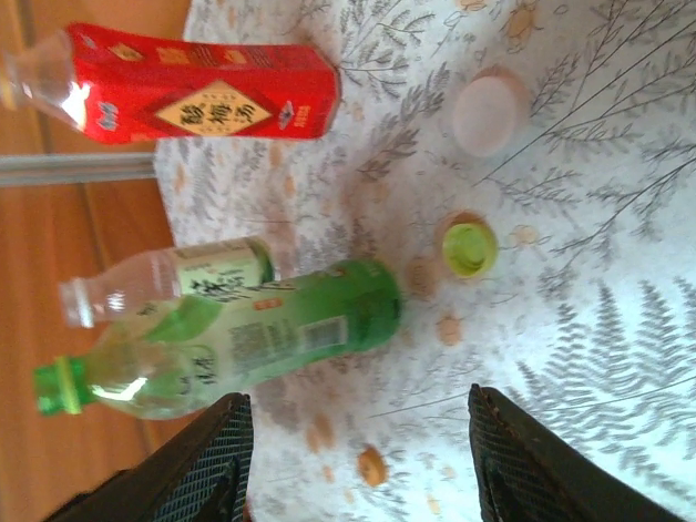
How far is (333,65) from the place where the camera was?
32.7cm

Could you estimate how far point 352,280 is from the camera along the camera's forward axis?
0.967ft

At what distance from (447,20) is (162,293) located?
0.946 ft

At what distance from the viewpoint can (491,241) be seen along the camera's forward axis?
0.239 m

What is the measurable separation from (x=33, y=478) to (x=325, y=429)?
20.81 inches

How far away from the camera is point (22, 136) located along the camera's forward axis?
73.9cm

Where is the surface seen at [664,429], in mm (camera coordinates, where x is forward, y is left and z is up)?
(182, -136, -73)

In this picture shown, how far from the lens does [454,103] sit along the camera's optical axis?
0.800 ft

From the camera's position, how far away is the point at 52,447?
68.0cm

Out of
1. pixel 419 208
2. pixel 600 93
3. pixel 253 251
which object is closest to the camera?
pixel 600 93

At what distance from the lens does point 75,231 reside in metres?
0.816

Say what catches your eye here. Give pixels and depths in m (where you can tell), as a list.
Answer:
- clear green-labelled bottle (161,284)
- green plastic bottle (272,334): 0.255 m
- pale round cap (491,112): 0.214 m

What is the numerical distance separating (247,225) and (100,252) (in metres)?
0.463

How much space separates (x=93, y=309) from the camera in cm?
33.8

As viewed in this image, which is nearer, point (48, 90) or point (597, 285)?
point (597, 285)

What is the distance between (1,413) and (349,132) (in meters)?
0.720

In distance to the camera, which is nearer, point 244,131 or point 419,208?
point 419,208

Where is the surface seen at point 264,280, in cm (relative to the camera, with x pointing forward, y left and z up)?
(40.5, 7.8, -1.9)
